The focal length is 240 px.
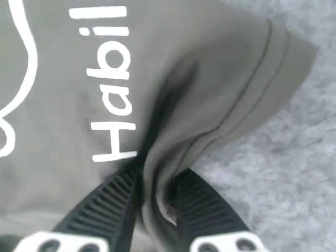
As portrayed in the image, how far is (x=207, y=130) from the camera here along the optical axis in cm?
10.4

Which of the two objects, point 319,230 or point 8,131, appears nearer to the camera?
point 8,131

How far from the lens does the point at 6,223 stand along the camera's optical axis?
0.450 ft

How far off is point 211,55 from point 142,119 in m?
0.041

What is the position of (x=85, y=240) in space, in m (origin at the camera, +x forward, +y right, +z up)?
(0.073, -0.027, -0.035)

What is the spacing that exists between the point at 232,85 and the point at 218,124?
0.017 m

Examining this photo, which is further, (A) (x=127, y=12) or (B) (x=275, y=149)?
(B) (x=275, y=149)

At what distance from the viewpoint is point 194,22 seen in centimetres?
8.6

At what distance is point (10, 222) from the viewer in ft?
0.449

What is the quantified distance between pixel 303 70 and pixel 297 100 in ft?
0.046

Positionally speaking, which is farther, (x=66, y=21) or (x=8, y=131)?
(x=8, y=131)

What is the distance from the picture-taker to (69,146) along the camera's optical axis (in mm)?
117

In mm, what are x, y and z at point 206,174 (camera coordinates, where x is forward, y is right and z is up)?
(121, 17, -24)

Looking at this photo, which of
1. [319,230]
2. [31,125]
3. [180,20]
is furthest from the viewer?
[319,230]

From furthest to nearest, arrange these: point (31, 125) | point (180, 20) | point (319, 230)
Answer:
point (319, 230), point (31, 125), point (180, 20)

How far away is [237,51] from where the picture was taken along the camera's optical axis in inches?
3.56

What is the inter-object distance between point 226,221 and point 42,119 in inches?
3.61

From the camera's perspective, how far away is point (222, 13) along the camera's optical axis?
0.276ft

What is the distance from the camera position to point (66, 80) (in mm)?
102

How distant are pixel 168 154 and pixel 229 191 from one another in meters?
0.042

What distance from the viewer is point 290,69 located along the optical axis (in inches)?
3.59

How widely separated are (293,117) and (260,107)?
19mm

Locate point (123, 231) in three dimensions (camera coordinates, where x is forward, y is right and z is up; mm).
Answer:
(86, -18, -38)
